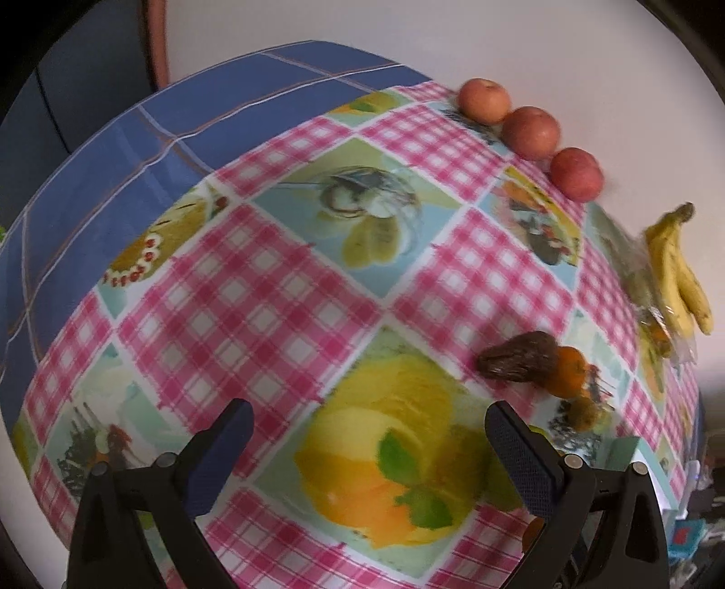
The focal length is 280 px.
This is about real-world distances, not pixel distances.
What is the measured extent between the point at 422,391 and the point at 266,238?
0.13m

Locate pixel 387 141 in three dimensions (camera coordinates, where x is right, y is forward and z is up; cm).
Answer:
(1.8, 21.6, 16.1)

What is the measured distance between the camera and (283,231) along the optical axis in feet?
0.54

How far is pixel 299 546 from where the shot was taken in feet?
0.35

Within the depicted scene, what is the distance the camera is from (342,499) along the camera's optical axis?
12.2 centimetres

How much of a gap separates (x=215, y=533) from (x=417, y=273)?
19.9 cm

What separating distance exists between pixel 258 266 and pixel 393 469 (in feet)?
0.45

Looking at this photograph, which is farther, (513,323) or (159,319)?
(513,323)

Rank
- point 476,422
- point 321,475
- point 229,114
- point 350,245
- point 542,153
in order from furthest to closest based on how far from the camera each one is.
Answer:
point 542,153 > point 229,114 > point 350,245 > point 476,422 > point 321,475

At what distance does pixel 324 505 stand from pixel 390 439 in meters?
0.05

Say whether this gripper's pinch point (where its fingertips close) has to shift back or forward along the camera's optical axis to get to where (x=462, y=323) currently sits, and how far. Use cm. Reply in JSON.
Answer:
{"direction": "forward", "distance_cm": 3.8}

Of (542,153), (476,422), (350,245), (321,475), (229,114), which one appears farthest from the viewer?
(542,153)

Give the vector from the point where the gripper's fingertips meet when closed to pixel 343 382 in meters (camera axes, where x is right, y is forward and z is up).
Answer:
(-0.012, 0.013, 0.001)

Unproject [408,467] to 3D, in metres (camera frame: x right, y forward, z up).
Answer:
(0.023, 0.134, -0.080)

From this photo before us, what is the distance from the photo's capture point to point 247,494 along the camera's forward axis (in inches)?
4.43

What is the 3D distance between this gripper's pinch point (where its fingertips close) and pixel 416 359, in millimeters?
39

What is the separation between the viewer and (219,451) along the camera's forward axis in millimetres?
75

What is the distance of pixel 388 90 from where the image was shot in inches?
10.12

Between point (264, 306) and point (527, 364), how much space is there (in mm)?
154

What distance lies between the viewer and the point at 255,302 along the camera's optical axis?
147 mm

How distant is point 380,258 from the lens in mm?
172

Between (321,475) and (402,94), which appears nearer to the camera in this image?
(321,475)

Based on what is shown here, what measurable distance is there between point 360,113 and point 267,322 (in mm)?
231

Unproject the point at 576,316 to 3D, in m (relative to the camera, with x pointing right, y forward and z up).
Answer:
(0.182, 0.192, 0.002)

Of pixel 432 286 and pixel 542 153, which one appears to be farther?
pixel 542 153

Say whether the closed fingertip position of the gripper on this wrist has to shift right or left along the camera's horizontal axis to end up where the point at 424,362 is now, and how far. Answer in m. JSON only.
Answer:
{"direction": "right", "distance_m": 0.033}

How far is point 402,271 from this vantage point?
0.17 metres
